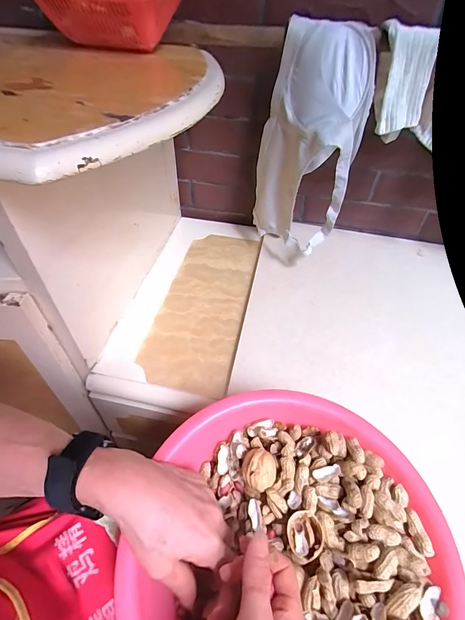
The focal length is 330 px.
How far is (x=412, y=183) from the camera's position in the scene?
2.130 ft

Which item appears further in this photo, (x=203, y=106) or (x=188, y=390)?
(x=188, y=390)

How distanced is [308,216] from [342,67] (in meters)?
0.298

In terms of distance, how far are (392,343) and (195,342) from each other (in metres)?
0.307

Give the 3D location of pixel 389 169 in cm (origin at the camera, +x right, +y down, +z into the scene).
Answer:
(30.5, -27.2, 64.5)

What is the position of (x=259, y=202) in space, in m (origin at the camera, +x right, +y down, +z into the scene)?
(0.054, -0.213, 0.657)

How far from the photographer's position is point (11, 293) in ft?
1.194

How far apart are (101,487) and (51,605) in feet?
0.368

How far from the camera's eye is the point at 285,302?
1.867ft

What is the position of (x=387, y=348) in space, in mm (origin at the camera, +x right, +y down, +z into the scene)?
(237, 59, 510)

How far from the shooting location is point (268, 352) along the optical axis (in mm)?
499

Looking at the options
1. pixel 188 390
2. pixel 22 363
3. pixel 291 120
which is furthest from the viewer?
pixel 291 120

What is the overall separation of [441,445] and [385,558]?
0.208 metres

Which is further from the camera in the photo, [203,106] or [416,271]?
[416,271]

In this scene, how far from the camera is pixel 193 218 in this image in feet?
2.528

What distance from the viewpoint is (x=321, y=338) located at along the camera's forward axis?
517 mm

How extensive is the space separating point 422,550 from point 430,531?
0.016 meters

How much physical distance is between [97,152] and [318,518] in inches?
14.20

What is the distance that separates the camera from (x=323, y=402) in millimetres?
352

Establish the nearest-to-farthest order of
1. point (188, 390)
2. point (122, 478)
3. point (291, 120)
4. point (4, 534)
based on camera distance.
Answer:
point (122, 478) → point (4, 534) → point (188, 390) → point (291, 120)

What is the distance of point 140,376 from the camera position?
1.555ft

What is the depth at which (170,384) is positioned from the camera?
47.0 cm

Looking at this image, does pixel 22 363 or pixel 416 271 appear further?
pixel 416 271
